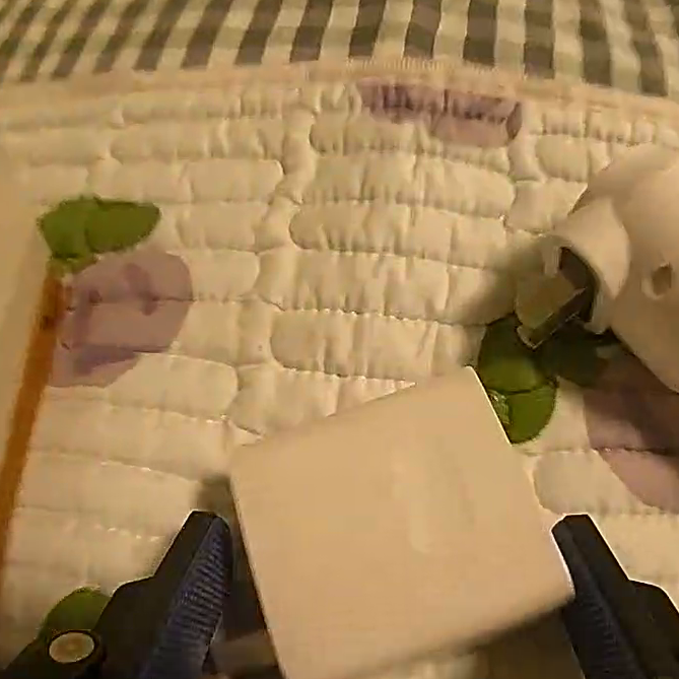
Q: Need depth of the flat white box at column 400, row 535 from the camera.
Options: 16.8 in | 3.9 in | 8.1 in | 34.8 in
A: 3.9 in
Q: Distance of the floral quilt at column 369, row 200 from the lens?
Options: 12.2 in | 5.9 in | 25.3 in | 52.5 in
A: 5.9 in
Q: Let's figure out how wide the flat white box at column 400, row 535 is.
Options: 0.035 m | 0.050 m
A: 0.050 m
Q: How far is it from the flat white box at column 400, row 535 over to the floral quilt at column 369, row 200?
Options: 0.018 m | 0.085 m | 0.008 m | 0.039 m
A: 0.085 m
